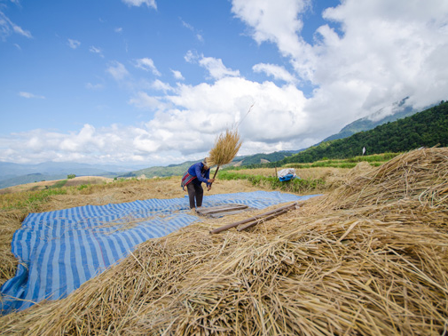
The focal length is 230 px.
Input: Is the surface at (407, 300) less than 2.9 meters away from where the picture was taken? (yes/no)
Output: yes
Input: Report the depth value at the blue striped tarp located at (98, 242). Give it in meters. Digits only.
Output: 3.84
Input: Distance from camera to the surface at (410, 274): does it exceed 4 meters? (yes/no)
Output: no
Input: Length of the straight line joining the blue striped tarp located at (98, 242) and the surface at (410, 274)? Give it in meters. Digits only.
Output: 4.16
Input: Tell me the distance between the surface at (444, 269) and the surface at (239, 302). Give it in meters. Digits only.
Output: 1.60
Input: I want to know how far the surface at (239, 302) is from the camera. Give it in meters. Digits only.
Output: 1.88
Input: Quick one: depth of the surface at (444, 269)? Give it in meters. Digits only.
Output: 1.76
